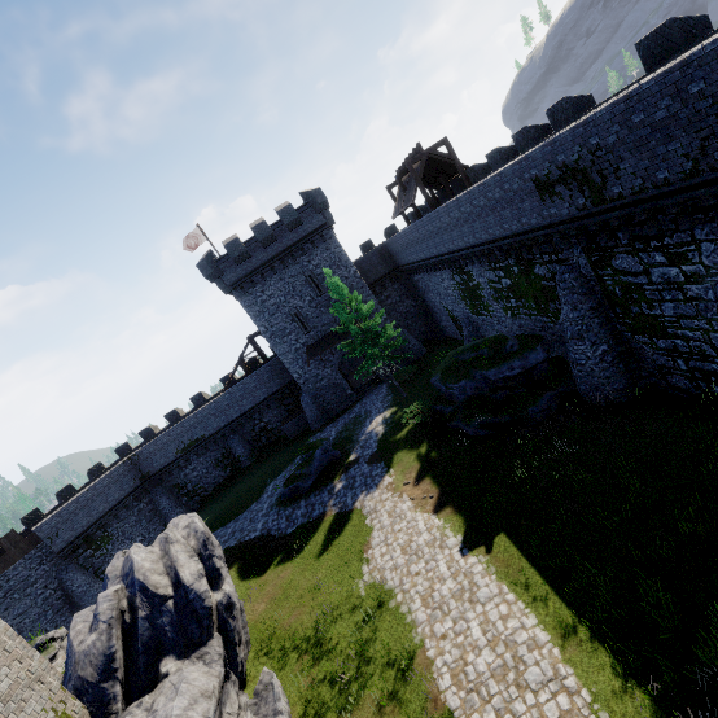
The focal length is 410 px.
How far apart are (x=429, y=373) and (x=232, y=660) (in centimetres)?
2245

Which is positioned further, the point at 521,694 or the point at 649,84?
the point at 521,694

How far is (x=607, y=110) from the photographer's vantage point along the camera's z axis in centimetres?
1006

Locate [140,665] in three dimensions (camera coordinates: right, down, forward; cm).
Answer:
(-603, 850, 1199)

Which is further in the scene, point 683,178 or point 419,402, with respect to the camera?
point 419,402

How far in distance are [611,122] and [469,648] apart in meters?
14.4

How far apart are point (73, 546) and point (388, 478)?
2928cm

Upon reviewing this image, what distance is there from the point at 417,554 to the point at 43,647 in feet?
55.8

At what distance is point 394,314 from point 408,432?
17608 millimetres

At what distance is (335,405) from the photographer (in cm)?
3732

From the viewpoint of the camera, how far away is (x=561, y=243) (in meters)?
15.7

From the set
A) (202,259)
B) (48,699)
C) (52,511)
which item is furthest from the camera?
(52,511)

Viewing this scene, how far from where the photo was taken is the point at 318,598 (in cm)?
1656

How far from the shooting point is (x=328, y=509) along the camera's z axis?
2272 cm

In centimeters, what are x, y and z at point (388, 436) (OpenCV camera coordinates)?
(188, 483, 2611)

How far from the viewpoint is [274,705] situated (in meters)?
12.1

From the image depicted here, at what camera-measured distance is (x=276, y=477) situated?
103 feet

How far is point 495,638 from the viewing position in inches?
436

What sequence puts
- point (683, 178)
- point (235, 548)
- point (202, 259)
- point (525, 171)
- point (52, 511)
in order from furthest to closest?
point (52, 511), point (202, 259), point (235, 548), point (525, 171), point (683, 178)

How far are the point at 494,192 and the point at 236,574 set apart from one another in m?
21.5

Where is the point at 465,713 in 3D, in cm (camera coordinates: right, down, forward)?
(258, 849, 997)

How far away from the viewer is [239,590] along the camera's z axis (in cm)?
1989

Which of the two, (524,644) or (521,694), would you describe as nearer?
(521,694)
